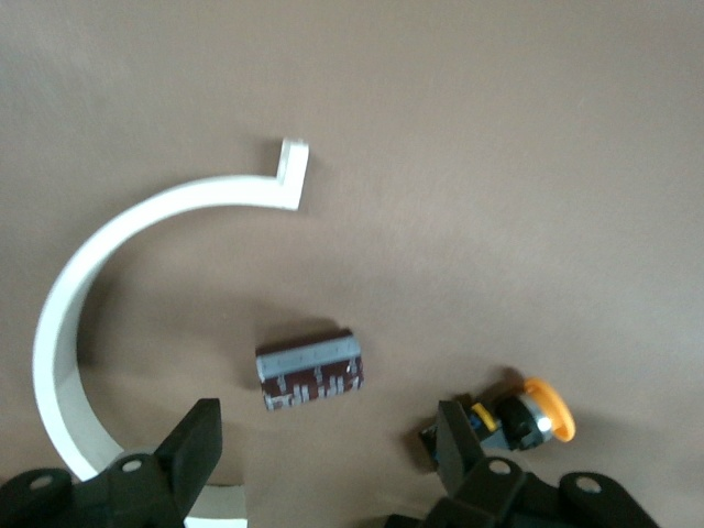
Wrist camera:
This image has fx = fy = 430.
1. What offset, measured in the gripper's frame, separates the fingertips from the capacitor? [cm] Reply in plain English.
In the end effector's own frame, reaching the capacitor takes a move of 0.9 centimeters left, 1.7 centimeters up and 2.3 centimeters forward.
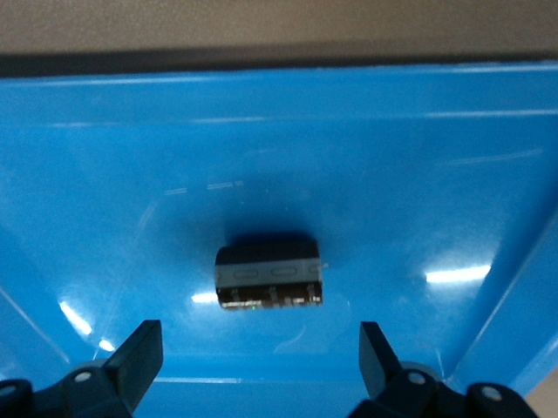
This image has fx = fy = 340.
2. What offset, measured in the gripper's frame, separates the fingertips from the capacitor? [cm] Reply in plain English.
In the end effector's own frame, reaching the capacitor takes a move of 0.5 centimeters right, 3.7 centimeters up and 1.9 centimeters back.
